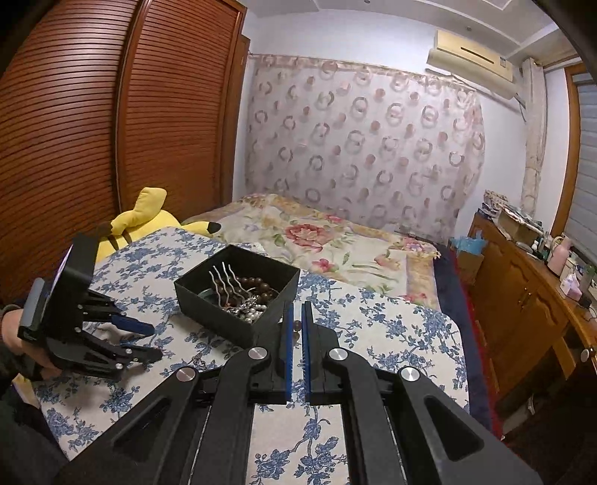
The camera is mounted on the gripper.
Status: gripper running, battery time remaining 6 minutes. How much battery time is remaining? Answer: 6 minutes
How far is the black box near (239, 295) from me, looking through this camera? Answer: Looks like 31.2 cm.
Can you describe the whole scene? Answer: A dark open box holding beads and silvery pieces sits on a white cloth with blue flowers, with a flower-patterned bed behind it. Brown louvred doors stand on the left, a curtain with a ring pattern hangs at the back, and a wooden cabinet with items on top is on the right. Black gripper jaws reach in from the bottom, and a hand holds another black device on the left.
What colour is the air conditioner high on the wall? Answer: The air conditioner is cream or pale yellow.
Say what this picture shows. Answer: It shows a bedroom seen from behind dark gripper jaws, with an open box of beads and jewellery on a floral-covered surface and another gripper held by a person on the left.
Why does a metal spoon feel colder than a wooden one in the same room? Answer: Metal conducts heat away from your hand faster than wood does.
